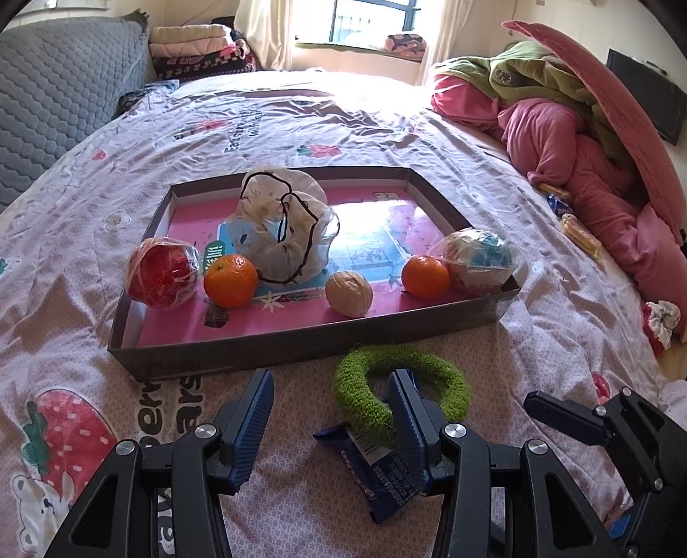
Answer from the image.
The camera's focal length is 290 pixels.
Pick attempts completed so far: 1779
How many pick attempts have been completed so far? 1779 pick attempts
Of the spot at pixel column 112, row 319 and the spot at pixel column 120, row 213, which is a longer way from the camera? The spot at pixel column 120, row 213.
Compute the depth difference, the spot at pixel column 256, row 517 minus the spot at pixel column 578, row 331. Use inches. -4.4 inches.
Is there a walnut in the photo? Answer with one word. Yes
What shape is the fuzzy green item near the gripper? A ring
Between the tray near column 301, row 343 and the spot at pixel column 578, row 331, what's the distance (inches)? 10.9 inches.
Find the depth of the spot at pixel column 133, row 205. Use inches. 10.9 inches.
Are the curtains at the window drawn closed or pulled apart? Pulled apart
